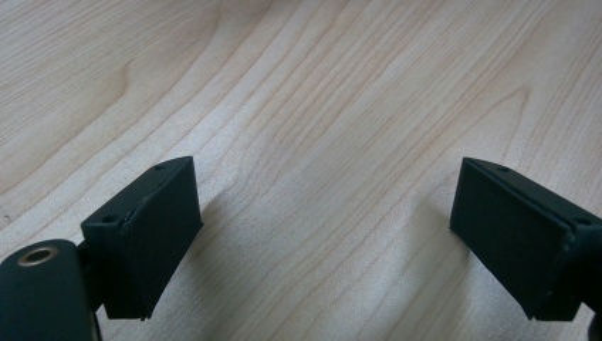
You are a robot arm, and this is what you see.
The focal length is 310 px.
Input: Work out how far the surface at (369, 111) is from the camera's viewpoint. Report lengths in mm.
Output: Around 120 millimeters
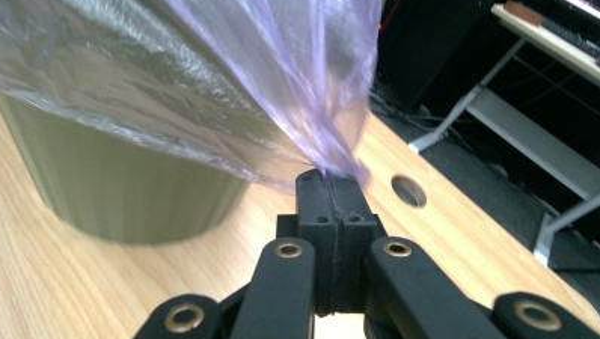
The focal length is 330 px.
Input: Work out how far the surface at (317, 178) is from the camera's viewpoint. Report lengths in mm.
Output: Around 105 millimeters
